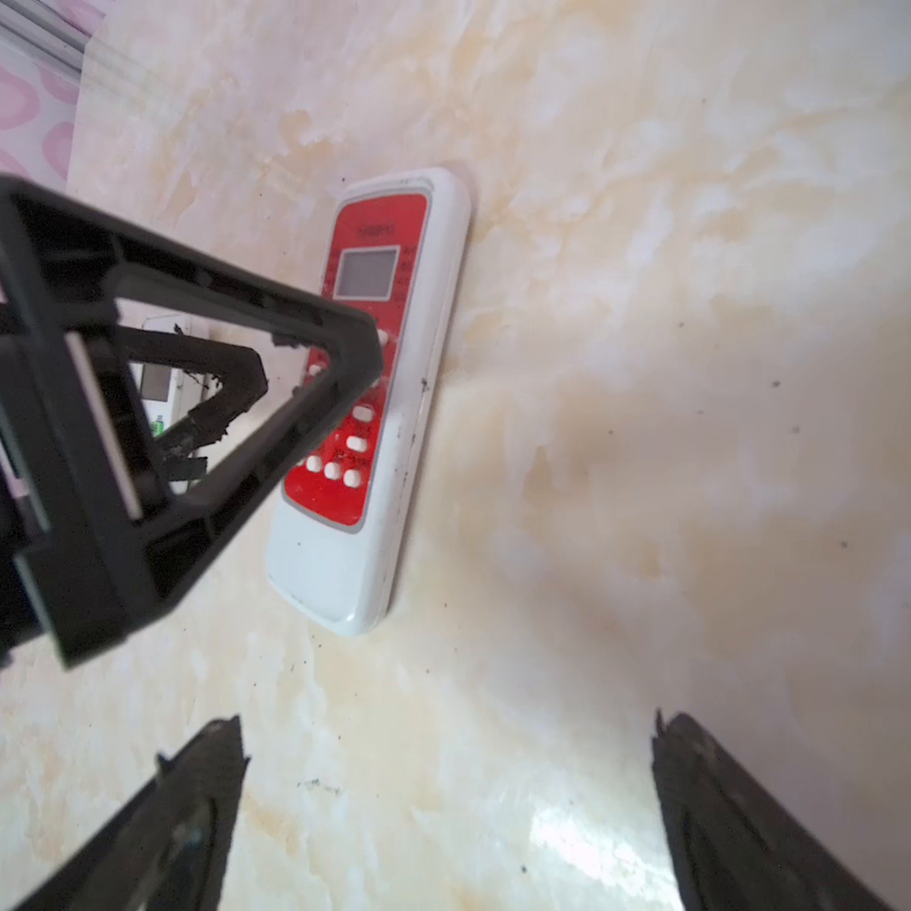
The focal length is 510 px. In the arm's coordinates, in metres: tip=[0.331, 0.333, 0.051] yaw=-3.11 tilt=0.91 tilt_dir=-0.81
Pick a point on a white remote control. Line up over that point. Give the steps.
White remote control: at (402, 219)
Going straight down, the gripper lands at: (544, 699)
Gap right in the image ≈ -0.033 m
Gap up in the image ≈ 0.126 m
Image right, in the arm's axes = (cos(yaw), sin(yaw)) = (cos(-3.11), sin(-3.11)) = (-1.000, -0.032)
Image up, in the arm's axes = (-sin(yaw), cos(yaw)) = (0.032, -1.000)
Move = gap right × image right + gap up × image up = -0.033 × (-1.000, -0.032) + 0.126 × (0.032, -1.000) = (0.037, -0.125) m
Target = tip + move = (0.331, 0.333) + (0.037, -0.125) = (0.368, 0.208) m
Length of the move = √(0.037² + (-0.125)²) = 0.130 m
Lined up before moving (within 0.02 m)? 0.130 ≥ 0.02, so no
